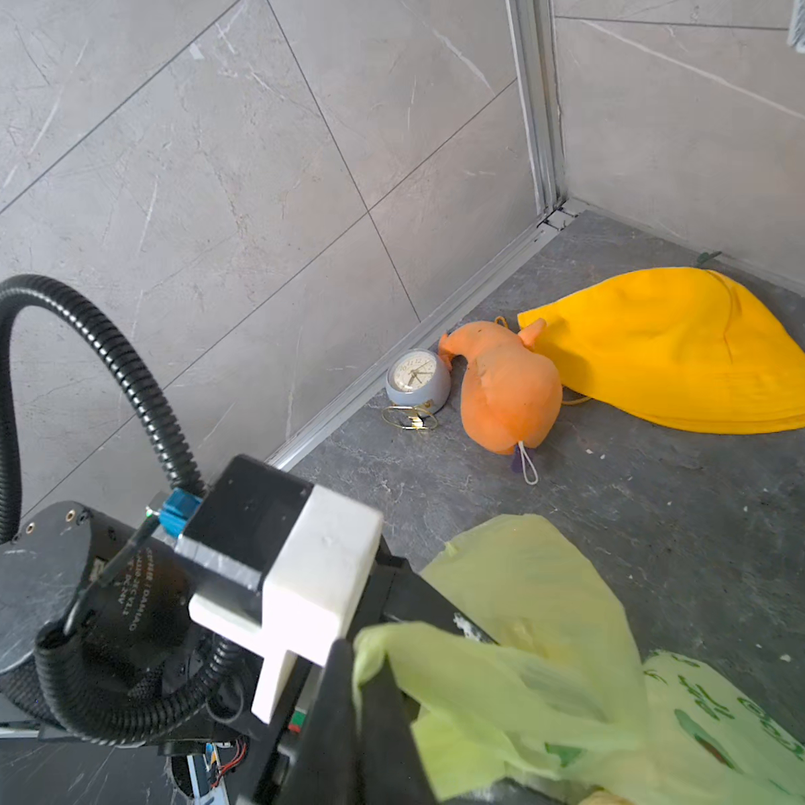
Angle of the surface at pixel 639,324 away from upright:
79 degrees
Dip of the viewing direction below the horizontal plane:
51 degrees
